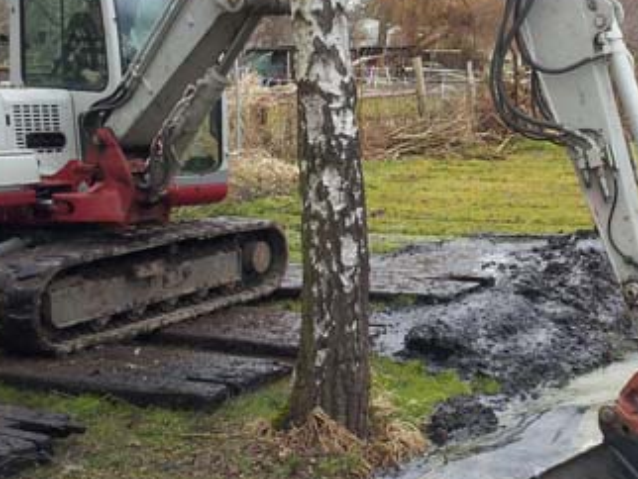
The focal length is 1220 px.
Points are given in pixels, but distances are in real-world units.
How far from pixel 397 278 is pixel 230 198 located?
6411 millimetres

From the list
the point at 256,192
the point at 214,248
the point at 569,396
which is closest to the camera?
the point at 569,396

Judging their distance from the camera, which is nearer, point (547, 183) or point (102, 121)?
point (102, 121)

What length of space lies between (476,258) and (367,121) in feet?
43.0

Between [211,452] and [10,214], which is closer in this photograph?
[211,452]

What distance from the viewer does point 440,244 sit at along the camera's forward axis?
13.4 metres

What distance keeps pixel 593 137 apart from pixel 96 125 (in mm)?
3934

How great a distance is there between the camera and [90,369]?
26.6ft

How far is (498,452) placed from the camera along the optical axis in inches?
277

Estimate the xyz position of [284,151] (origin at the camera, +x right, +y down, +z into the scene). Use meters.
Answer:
(-0.59, -1.51, 21.01)

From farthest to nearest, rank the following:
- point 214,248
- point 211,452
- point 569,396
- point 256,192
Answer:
1. point 256,192
2. point 214,248
3. point 569,396
4. point 211,452

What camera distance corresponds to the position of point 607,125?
6.80m

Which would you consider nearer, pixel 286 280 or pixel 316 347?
pixel 316 347

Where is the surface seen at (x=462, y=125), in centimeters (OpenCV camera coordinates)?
(305, -242, 2585)

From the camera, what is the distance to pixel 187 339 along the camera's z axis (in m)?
9.01

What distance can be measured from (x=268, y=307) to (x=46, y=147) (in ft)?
7.60

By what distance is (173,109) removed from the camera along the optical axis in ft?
28.9

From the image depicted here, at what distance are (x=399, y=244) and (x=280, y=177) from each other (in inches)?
217

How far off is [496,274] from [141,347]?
3.84 meters

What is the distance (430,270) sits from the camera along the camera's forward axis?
11.6 m

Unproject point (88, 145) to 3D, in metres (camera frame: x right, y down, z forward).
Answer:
(-1.70, -0.70, 9.20)

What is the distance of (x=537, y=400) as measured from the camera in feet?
27.2

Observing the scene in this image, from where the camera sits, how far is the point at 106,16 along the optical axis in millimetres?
8957
